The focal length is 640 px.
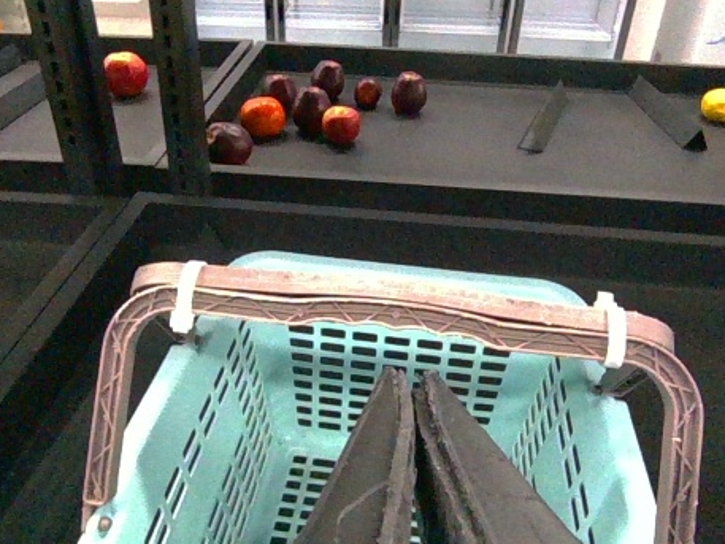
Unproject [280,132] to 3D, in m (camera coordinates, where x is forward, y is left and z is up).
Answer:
(1.237, 0.163, 0.275)

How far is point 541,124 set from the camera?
51.24 inches

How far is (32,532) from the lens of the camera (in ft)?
1.649

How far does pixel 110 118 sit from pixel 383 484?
91.9 cm

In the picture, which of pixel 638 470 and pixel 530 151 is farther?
pixel 530 151

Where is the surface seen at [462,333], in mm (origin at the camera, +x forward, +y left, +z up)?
(294, -46, -28)

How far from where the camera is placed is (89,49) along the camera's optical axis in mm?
807

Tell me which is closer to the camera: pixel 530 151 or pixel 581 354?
pixel 581 354

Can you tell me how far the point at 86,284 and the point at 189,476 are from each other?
1.189 ft

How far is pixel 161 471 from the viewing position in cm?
36.8

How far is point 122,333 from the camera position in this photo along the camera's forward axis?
1.017 feet

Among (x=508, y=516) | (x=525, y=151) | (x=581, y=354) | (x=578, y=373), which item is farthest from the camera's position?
(x=525, y=151)

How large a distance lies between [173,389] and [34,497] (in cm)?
24.7

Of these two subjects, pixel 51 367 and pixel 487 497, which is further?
pixel 51 367

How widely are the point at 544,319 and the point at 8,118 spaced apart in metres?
1.323

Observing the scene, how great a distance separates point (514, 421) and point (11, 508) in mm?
427

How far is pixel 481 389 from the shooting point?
553mm

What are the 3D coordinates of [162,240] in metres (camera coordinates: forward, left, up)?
(0.862, 0.274, 0.044)

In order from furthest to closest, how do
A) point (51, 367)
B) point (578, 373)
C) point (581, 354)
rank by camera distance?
point (51, 367) → point (578, 373) → point (581, 354)

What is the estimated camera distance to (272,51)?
1523 millimetres

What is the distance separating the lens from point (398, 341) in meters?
0.550

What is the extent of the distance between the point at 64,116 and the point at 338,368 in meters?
0.531

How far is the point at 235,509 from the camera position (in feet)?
1.611
